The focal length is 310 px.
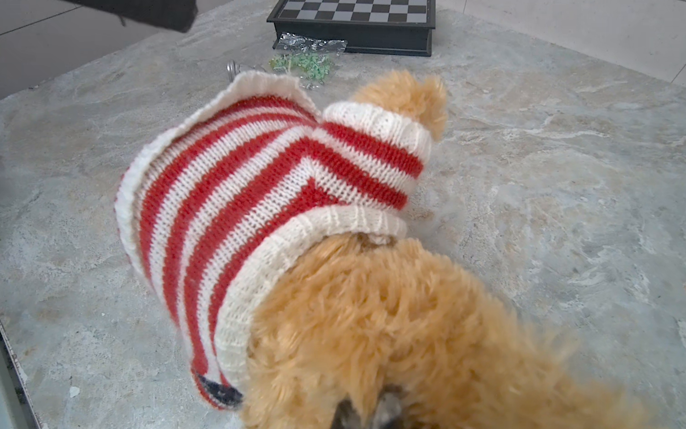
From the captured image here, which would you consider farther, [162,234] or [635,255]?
[635,255]

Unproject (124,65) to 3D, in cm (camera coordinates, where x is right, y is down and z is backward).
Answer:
(-33.6, -21.5, -50.2)

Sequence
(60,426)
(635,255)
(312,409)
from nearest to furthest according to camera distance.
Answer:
(312,409) < (60,426) < (635,255)

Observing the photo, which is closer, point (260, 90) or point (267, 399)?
point (267, 399)

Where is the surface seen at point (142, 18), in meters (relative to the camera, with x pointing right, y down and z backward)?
(-0.083, -0.076, -0.135)

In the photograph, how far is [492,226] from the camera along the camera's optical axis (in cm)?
29.0

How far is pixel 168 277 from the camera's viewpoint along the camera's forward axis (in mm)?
124

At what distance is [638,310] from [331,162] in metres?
0.284

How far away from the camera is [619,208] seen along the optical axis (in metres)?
0.293

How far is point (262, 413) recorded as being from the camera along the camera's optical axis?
0.104 meters

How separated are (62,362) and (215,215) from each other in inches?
9.51

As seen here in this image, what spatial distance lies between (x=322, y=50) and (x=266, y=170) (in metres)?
0.419

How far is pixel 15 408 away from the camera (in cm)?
23.0

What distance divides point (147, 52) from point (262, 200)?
0.549 m

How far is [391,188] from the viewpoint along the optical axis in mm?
127

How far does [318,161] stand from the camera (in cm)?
12.5

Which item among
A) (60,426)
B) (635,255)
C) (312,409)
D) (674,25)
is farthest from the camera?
(674,25)

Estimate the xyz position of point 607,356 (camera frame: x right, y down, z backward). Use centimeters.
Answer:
(19.9, 9.9, -21.9)

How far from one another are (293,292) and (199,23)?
625 millimetres

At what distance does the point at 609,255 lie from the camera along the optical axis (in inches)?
10.41

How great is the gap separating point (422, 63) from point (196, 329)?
45.5 cm

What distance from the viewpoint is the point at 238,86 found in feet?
0.465
